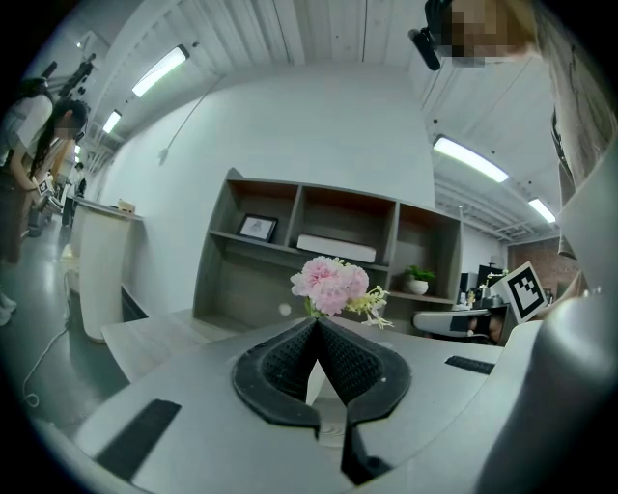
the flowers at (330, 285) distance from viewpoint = 17.5 cm
